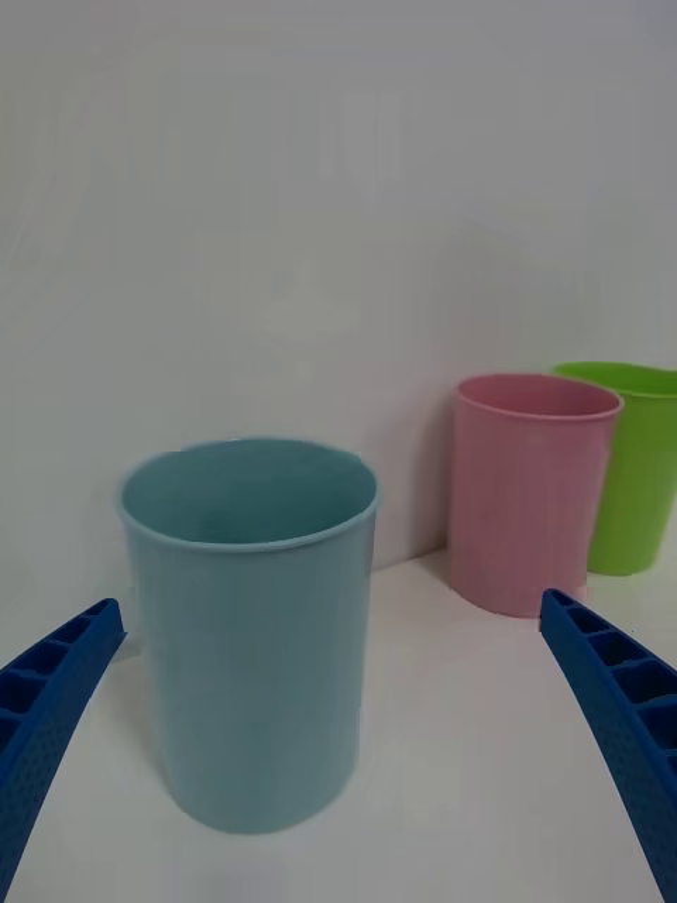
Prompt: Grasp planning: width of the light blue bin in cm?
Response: 14.1 cm

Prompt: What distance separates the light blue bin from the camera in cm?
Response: 31.1 cm

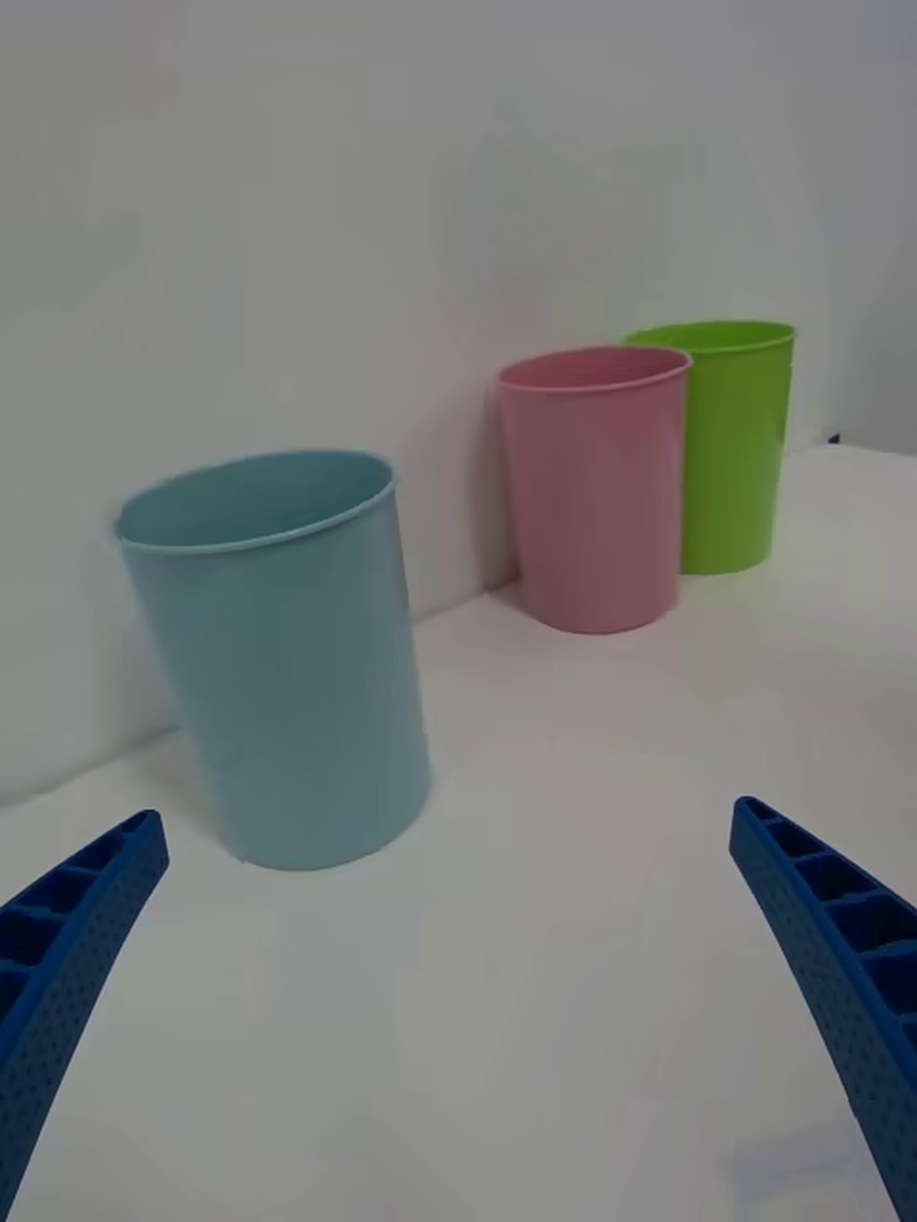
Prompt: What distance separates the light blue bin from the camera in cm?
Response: 39.5 cm

